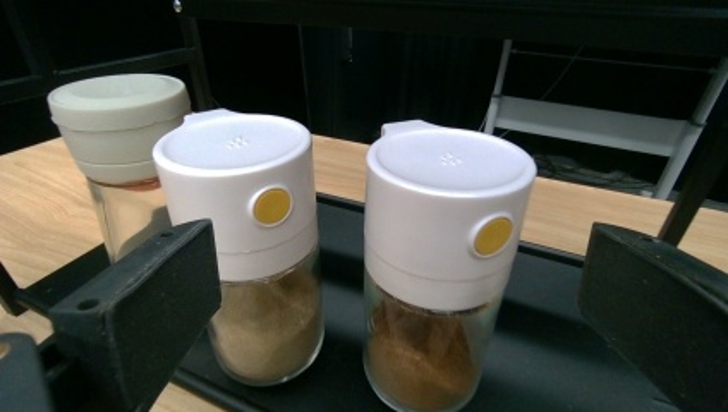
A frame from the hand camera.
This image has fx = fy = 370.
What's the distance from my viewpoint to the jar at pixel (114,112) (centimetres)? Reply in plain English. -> Looking through the camera, the jar at pixel (114,112) is about 15.5cm away.
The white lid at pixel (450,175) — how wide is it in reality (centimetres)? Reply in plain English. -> The width of the white lid at pixel (450,175) is 5.2cm.
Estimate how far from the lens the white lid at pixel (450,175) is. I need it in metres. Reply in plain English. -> The camera is separated from the white lid at pixel (450,175) by 0.122m.
